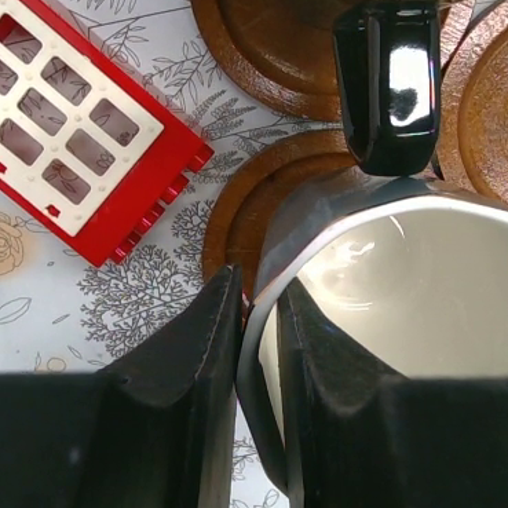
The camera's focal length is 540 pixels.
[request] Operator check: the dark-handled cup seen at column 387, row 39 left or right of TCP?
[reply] right
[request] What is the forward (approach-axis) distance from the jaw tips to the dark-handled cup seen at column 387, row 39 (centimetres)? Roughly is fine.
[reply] 2
